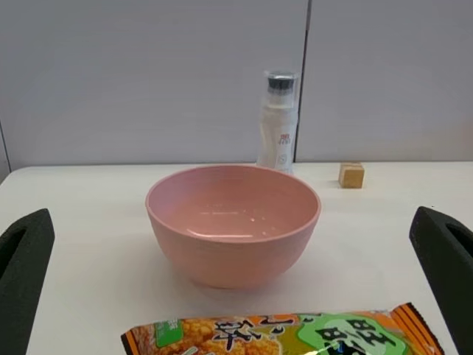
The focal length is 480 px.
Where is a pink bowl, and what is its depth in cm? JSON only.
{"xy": [233, 213], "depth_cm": 47.9}
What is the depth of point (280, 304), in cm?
40.3
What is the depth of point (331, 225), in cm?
52.0
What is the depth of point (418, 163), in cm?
67.1
